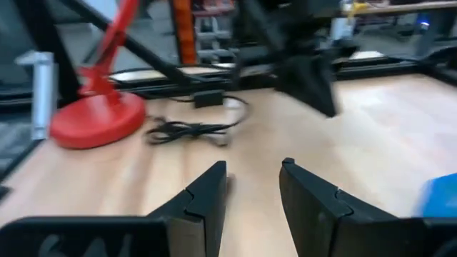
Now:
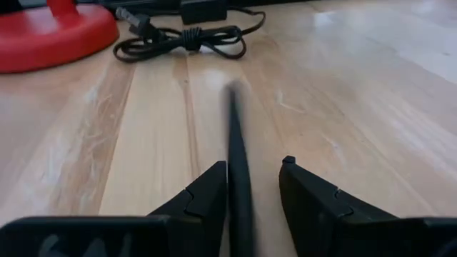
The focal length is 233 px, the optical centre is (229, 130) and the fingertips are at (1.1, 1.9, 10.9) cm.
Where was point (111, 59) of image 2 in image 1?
[141, 141]
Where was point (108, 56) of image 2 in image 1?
[139, 137]
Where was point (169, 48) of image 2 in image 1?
[180, 135]
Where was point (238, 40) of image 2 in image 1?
[226, 131]
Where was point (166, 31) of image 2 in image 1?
[178, 123]
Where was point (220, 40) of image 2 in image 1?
[214, 131]
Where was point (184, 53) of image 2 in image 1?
[190, 138]
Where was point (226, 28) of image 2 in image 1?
[217, 124]
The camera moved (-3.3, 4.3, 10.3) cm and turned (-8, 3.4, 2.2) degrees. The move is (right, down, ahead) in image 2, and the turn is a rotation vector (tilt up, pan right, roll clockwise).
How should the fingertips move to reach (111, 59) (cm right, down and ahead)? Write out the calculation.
Same point in image 1: (141, 141)
Lens distortion: small
With the camera's turn undone = (141, 141) rotated by (8, -3.4, -2.2) degrees = (124, 112)
Parallax in y = 112 - 59 = 53 px
Pixels from centre = 112 - 130 = -18 px
Depth = (focal length * move down - pixels from centre * move ahead) / parallax = (233 * 4.3 - (-18) * 10.3) / 53 = (1001.9 - (-185.4)) / 53 = 1187.3 / 53 = 22.4 cm
Right of the camera ≈ -11.6 cm
Down from the camera ≈ -6.8 cm
From the fingertips = (right, down, depth) - fingertips = (-11.6, -6.8, 22.4) - (1.1, 1.9, 10.9) = (-12.7, -8.7, 11.5) cm
Between the fingers? no
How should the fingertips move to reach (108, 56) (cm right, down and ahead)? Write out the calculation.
Same point in image 1: (139, 137)
Lens distortion: small
With the camera's turn undone = (139, 137) rotated by (8, -3.4, -2.2) degrees = (122, 108)
Parallax in y = 108 - 56 = 52 px
Pixels from centre = 108 - 130 = -22 px
Depth = (focal length * move down - pixels from centre * move ahead) / parallax = (233 * 4.3 - (-22) * 10.3) / 52 = (1001.9 - (-226.6)) / 52 = 1228.5 / 52 = 23.6 cm
Right of the camera ≈ -12.4 cm
Down from the camera ≈ -7.6 cm
From the fingertips = (right, down, depth) - fingertips = (-12.4, -7.6, 23.6) - (1.1, 1.9, 10.9) = (-13.5, -9.5, 12.7) cm
Between the fingers? no
